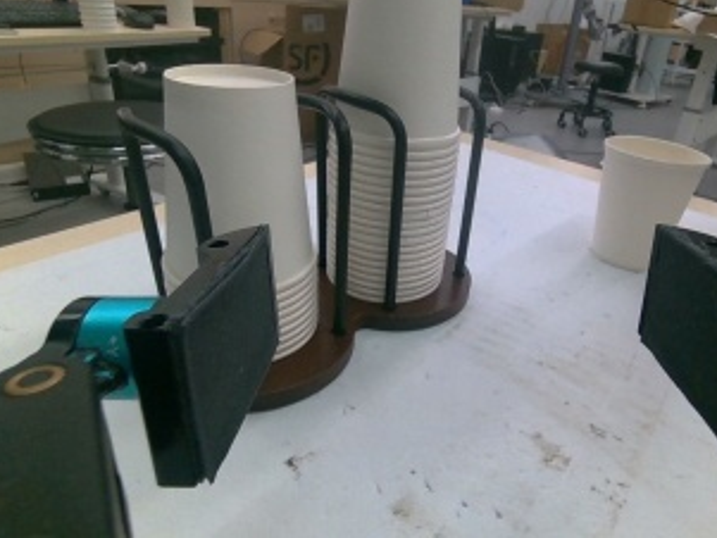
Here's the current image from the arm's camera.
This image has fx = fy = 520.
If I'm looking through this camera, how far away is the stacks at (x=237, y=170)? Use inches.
8.3 in
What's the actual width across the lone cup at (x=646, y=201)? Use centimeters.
5.9 cm
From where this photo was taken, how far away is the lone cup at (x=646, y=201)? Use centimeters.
37.4 cm
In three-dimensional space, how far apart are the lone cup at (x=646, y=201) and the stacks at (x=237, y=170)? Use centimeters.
29.1 cm
